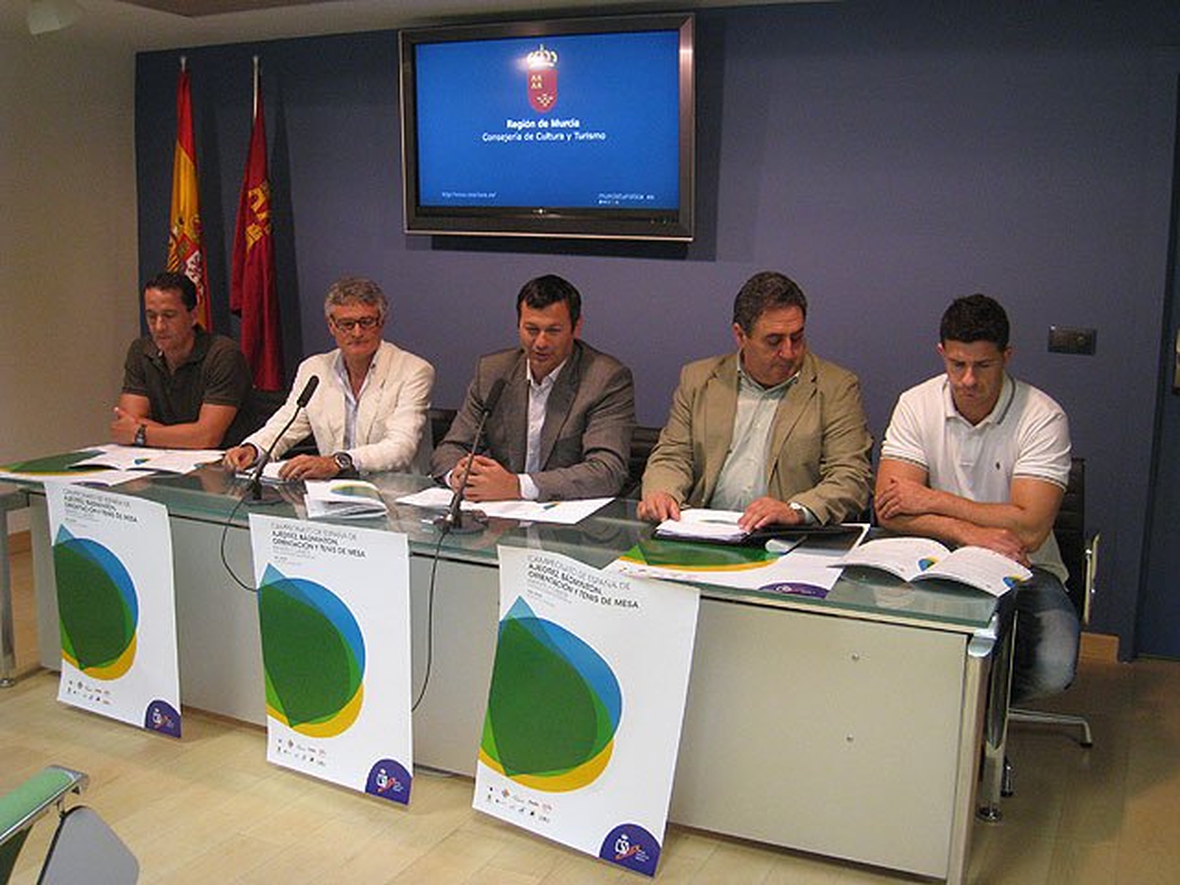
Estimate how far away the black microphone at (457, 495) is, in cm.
292.6
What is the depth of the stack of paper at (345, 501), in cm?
305.1
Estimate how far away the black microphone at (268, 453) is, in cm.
318.4
